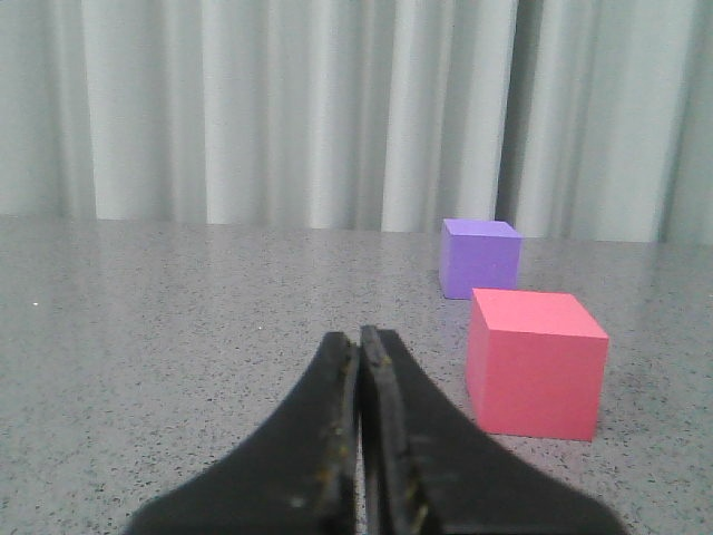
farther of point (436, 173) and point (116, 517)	point (436, 173)
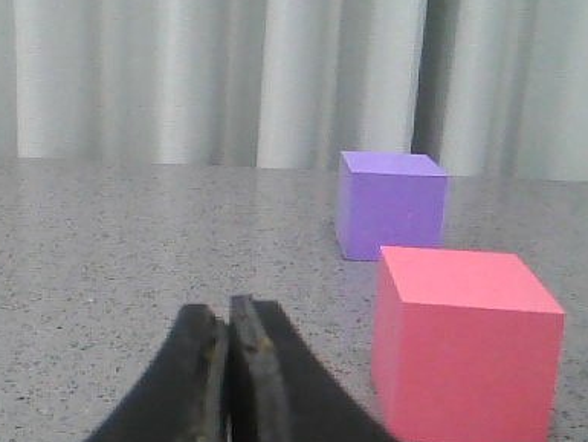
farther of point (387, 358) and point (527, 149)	point (527, 149)
